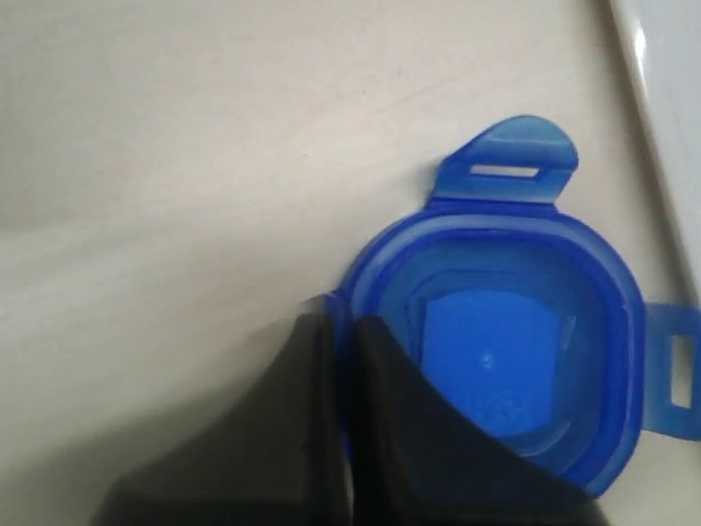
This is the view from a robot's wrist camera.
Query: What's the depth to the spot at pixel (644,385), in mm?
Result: ~146 millimeters
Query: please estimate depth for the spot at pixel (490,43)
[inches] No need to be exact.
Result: ~6 inches
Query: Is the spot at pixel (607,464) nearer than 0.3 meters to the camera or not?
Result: Yes
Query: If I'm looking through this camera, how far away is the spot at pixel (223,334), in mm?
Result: ~129 millimeters
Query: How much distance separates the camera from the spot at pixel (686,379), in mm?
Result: ~150 millimeters
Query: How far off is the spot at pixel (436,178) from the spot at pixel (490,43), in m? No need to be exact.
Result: ~0.04 meters
